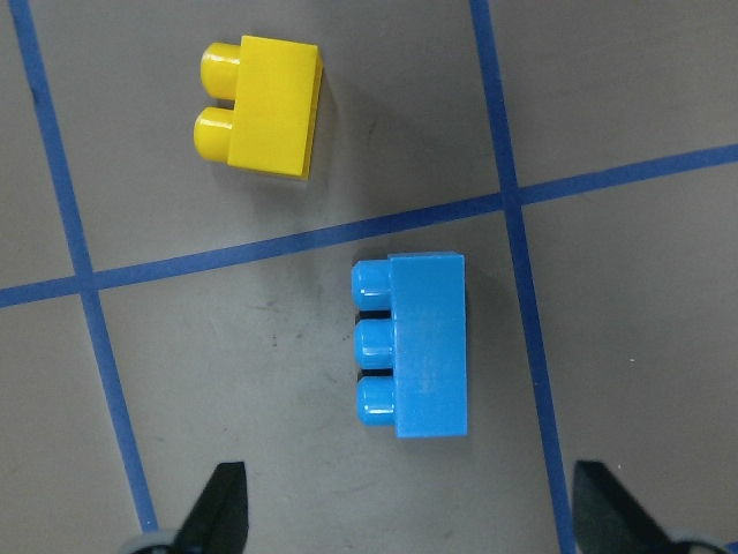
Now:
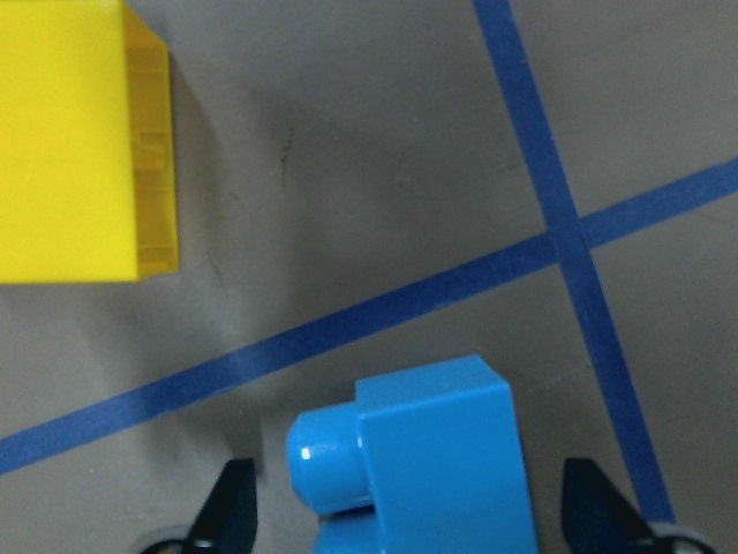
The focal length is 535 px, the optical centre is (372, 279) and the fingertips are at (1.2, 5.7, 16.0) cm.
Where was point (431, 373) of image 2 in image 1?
[428, 252]
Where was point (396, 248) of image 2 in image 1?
[420, 188]
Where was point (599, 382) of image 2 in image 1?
[515, 278]
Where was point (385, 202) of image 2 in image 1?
[418, 163]
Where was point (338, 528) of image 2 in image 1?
[368, 322]
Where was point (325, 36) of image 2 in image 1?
[402, 71]
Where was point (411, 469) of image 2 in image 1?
[412, 290]
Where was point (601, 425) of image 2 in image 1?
[513, 300]
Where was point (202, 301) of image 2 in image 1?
[316, 198]
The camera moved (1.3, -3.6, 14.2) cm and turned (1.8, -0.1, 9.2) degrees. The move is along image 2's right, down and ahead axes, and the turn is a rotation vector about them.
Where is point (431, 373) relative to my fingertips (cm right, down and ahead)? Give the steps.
Match in image 1: (428, 252)
Lens distortion: small
Corrected for the turn = (428, 252) rotated by (-1.8, 0.1, -9.2) degrees = (425, 260)
Disparity in y = 260 - 373 = -113 px
Pixels from centre = 260 - 279 = -19 px
Depth = (focal length * move down - pixels from centre * move ahead) / disparity = (535 * (-3.6) - (-19) * 14.2) / (-113) = (-1926 - (-269.8)) / (-113) = -1656.2 / (-113) = 14.7 cm
Right of the camera = (x - centre x) * depth / focal length = (431 - 372) * 14.7 / 535 = 1.6 cm
Down from the camera = (y - centre y) * depth / focal length = (373 - 279) * 14.7 / 535 = 2.6 cm
Offset = (right, down, depth) - fingertips = (1.6, 2.6, 14.7) - (1.2, 5.7, 16.0) = (0.4, -3.1, -1.3) cm
Is that point where the fingertips would close? no
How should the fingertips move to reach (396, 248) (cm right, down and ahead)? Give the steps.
Match in image 1: (420, 188)
Lens distortion: small
Corrected for the turn = (420, 188) rotated by (-1.8, 0.1, -9.2) degrees = (407, 199)
Disparity in y = 199 - 248 = -49 px
Pixels from centre = 199 - 279 = -80 px
Depth = (focal length * move down - pixels from centre * move ahead) / disparity = (535 * (-3.6) - (-80) * 14.2) / (-49) = (-1926 - (-1136)) / (-49) = -790 / (-49) = 16.1 cm
Right of the camera = (x - centre x) * depth / focal length = (396 - 372) * 16.1 / 535 = 0.7 cm
Down from the camera = (y - centre y) * depth / focal length = (248 - 279) * 16.1 / 535 = -0.9 cm
Offset = (right, down, depth) - fingertips = (0.7, -0.9, 16.1) - (1.2, 5.7, 16.0) = (-0.5, -6.6, 0.1) cm
Is that point where the fingertips would close? no
